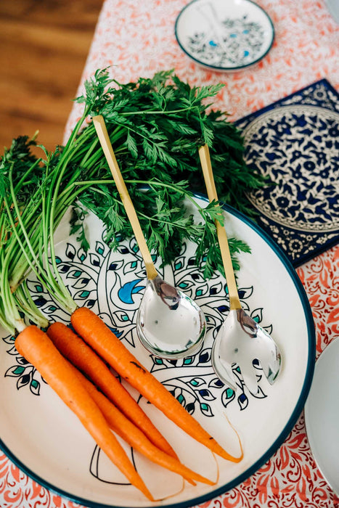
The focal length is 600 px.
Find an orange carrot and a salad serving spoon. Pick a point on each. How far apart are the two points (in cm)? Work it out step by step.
Orange carrot: at (75, 398), depth ≈ 52.5 cm
Salad serving spoon: at (238, 323), depth ≈ 56.2 cm
Difference across the image ≈ 15.8 cm
Depth difference = 56.2 - 52.5 = 3.7 cm
Straight-line distance = sqrt(difference across the image^2 + depth difference^2) = sqrt(15.8^2 + 3.7^2) = 16.2 cm
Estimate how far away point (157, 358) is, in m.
0.568
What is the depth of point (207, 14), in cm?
74.8
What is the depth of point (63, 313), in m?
0.592
